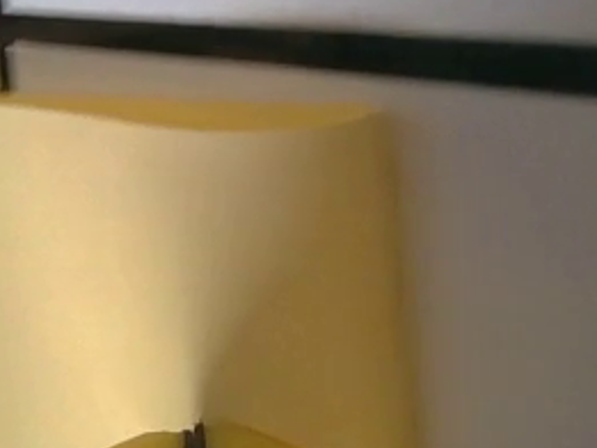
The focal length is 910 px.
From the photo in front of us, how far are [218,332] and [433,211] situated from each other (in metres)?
0.029

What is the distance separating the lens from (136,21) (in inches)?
3.67

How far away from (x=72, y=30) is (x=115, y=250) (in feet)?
0.084

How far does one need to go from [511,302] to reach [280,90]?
2.8 cm

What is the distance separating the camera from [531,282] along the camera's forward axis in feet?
0.241

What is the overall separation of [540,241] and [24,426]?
8.4 centimetres

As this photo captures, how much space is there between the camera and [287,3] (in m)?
0.081

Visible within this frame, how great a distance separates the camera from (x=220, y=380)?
0.314ft

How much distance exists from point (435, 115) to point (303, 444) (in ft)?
0.118

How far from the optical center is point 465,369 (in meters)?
0.079

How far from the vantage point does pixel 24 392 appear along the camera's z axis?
12.4 centimetres

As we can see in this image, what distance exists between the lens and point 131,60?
0.095m

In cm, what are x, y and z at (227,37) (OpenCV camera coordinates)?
(-0.7, -1.8, 8.6)

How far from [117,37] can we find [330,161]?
0.031m

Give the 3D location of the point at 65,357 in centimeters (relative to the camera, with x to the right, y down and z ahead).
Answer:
(-3.0, 1.7, 11.5)

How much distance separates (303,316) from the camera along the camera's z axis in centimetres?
8.7

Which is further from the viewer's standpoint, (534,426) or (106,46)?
(106,46)

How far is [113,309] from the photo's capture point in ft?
0.345

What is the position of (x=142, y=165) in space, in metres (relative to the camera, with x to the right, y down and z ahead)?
(-0.017, -0.006, 0.095)
